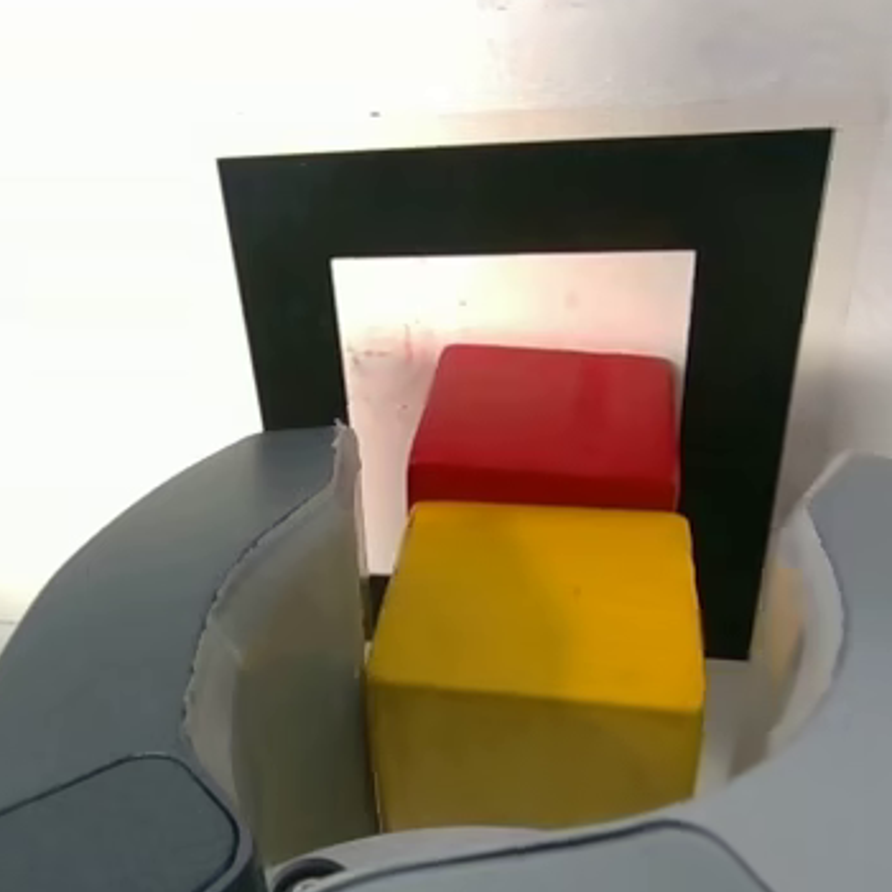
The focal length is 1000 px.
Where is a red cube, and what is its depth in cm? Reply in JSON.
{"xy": [546, 426], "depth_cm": 15.6}
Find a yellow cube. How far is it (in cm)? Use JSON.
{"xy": [541, 661], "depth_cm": 12.0}
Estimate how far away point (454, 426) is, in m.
0.158
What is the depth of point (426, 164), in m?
0.163
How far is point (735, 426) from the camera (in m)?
0.178
